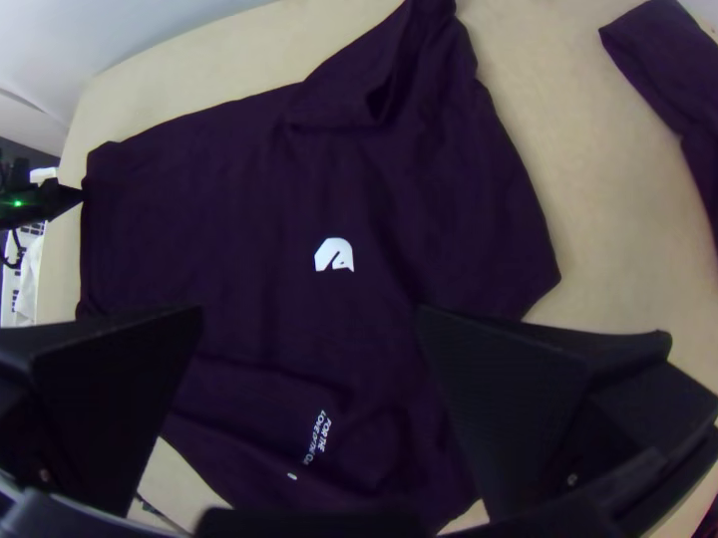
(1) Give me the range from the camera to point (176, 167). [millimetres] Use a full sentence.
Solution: The range from the camera to point (176, 167) is 366 millimetres.
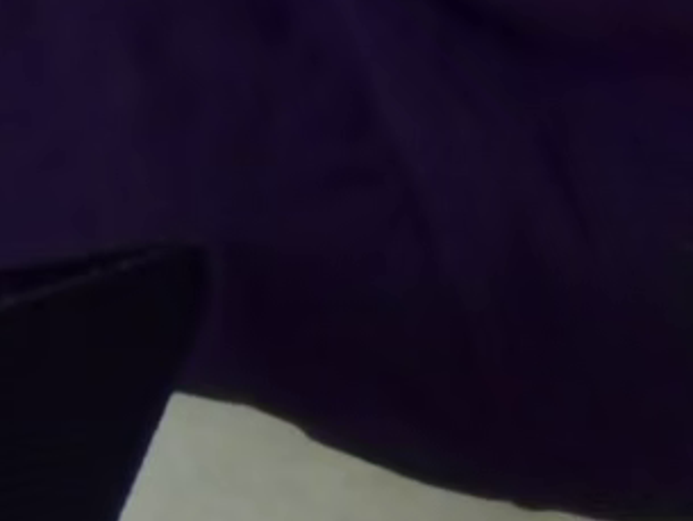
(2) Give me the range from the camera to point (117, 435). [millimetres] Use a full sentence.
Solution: The range from the camera to point (117, 435) is 91 millimetres.
